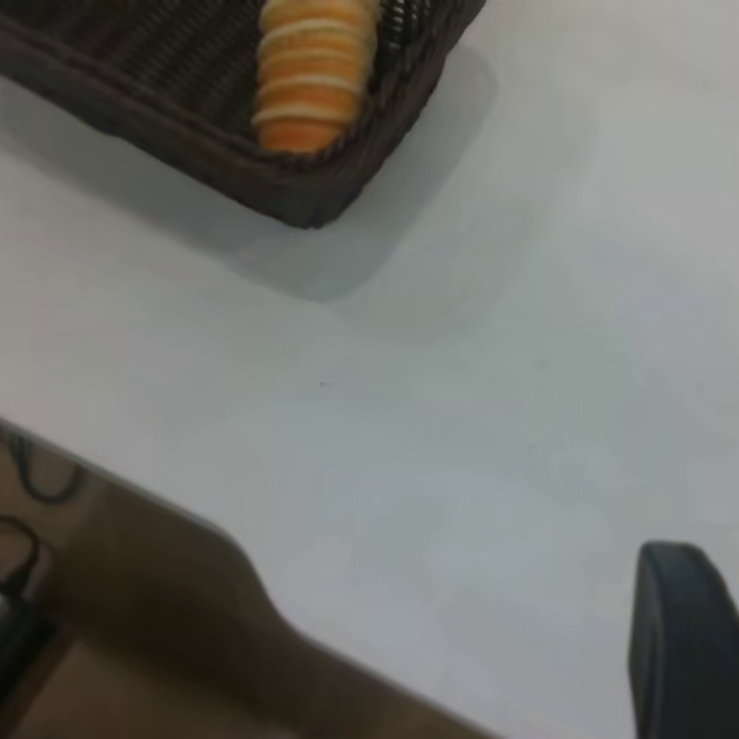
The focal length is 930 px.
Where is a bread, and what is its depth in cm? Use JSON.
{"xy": [314, 70], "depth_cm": 44.9}
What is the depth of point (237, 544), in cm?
42.3
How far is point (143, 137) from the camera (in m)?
0.46
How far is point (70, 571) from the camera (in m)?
1.30
